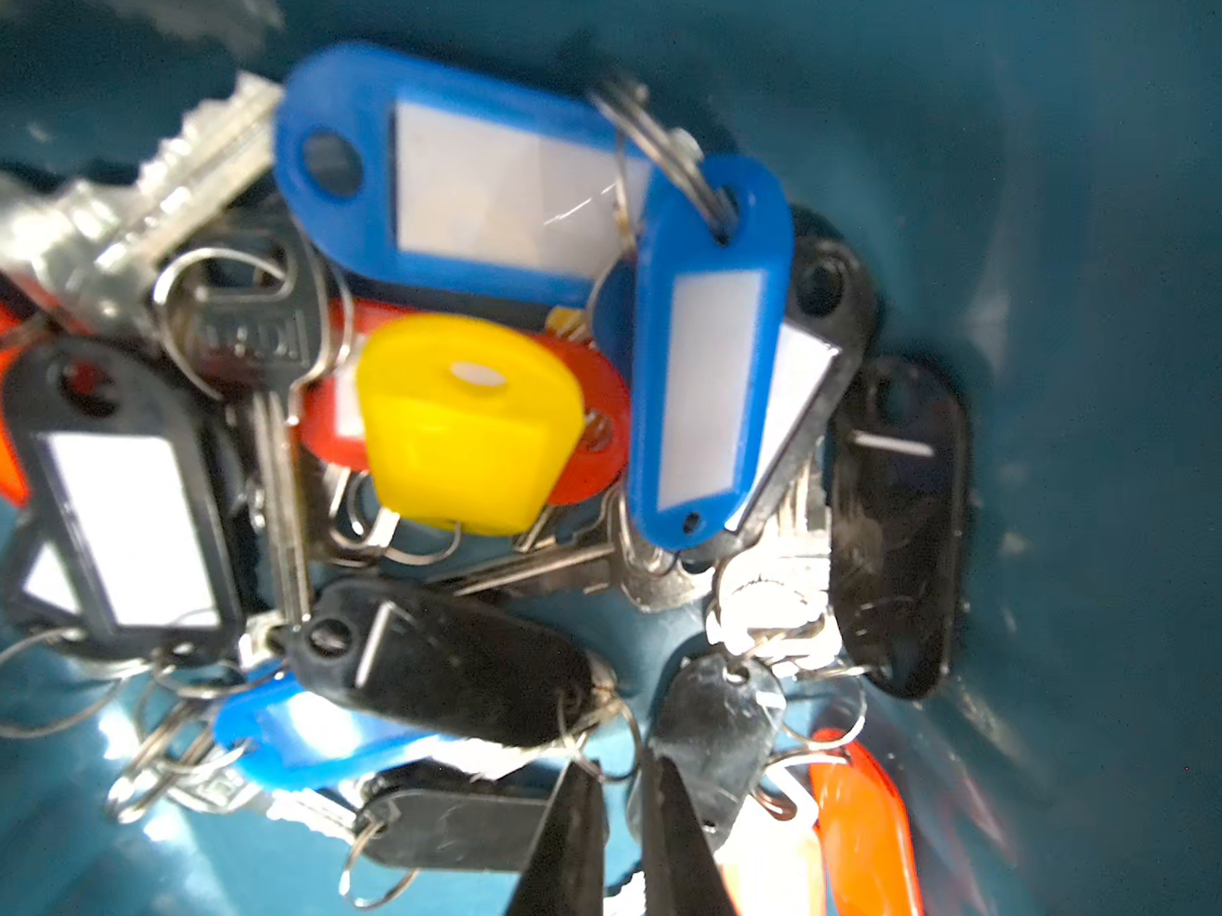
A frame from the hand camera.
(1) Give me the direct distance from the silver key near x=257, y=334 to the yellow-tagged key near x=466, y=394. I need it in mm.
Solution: 31 millimeters
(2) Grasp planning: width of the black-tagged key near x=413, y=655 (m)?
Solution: 0.020 meters
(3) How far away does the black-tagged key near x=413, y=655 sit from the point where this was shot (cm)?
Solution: 8.3 centimeters
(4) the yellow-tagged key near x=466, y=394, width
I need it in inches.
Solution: 1.0 inches
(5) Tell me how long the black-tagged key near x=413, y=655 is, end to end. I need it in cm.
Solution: 4.8 centimeters
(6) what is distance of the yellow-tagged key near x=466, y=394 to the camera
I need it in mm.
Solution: 64 millimeters
